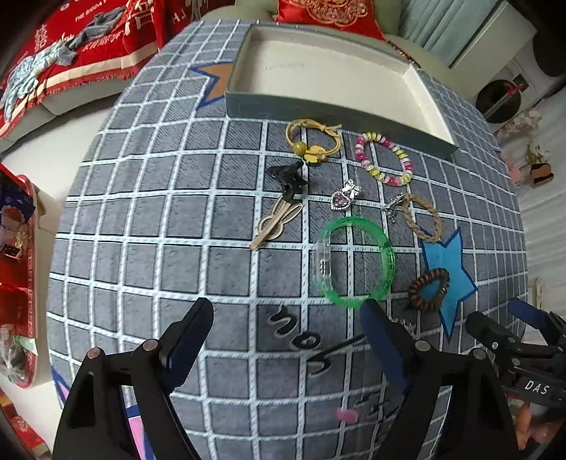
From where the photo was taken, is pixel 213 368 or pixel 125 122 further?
pixel 125 122

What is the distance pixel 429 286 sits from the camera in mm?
184

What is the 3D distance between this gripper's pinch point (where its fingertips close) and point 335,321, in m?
0.060

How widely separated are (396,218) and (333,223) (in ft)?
0.231

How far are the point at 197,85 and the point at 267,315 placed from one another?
10.48 inches

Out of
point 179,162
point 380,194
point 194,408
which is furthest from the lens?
point 380,194

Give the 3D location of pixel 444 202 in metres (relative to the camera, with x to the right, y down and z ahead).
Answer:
(0.196, -0.048, 0.214)

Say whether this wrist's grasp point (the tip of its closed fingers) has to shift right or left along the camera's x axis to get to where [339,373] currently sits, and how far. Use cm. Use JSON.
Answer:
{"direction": "right", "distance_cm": 4.5}

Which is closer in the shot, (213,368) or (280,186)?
(213,368)

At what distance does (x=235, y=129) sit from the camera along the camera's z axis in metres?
0.190

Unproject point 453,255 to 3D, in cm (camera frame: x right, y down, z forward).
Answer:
(19.6, 1.6, 19.9)

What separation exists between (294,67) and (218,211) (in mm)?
226

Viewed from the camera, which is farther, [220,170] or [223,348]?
[220,170]

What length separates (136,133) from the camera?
0.574 feet

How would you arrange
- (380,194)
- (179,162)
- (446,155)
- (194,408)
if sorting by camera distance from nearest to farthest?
1. (194,408)
2. (179,162)
3. (380,194)
4. (446,155)

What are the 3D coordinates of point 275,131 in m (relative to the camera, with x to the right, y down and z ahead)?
(-0.010, -0.109, 0.196)

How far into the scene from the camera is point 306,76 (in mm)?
221

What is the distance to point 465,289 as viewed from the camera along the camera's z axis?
0.193 m

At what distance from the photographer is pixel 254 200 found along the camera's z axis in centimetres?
17.7

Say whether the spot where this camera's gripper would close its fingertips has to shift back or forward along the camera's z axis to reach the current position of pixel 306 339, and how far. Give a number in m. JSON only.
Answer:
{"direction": "forward", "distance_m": 0.027}

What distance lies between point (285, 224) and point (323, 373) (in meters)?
0.128

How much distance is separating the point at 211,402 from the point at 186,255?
122 millimetres

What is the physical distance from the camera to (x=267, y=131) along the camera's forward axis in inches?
7.65

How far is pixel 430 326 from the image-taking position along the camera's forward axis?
176mm

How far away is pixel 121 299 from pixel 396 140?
0.327 meters

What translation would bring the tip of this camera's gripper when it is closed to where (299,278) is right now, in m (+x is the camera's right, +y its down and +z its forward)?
(0.011, -0.006, 0.037)

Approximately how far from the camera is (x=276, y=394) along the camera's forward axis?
0.470 ft
